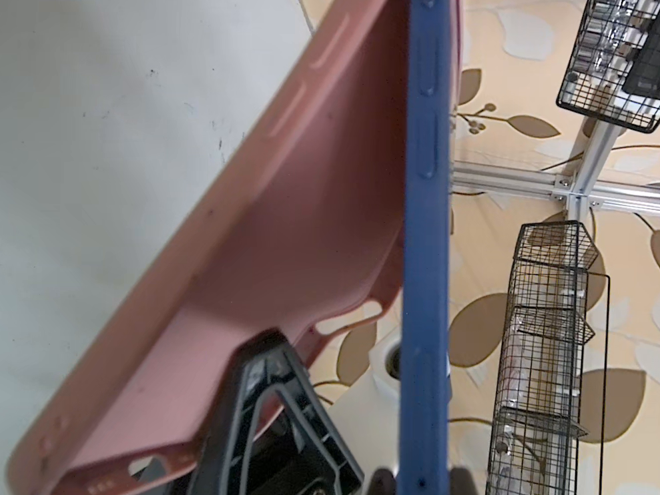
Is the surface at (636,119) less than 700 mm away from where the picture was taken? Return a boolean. true
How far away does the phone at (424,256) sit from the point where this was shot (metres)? 0.072
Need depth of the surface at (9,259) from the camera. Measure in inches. 11.7
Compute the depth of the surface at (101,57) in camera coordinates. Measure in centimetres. 32.9
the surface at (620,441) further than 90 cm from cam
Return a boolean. false
